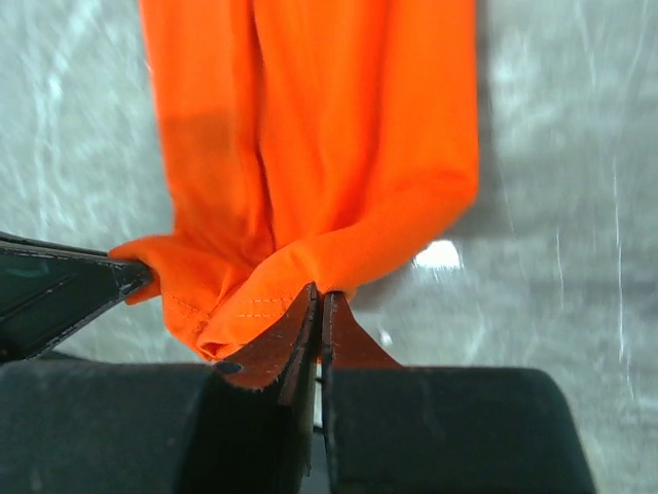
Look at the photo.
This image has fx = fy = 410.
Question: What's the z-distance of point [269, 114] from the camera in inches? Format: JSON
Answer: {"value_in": 9.3}

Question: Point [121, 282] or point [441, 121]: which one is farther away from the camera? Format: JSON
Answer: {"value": "point [121, 282]"}

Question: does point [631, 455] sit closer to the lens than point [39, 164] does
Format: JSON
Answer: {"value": true}

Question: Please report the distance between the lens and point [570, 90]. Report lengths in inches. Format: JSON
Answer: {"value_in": 6.6}

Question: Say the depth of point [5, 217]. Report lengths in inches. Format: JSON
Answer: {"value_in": 17.1}

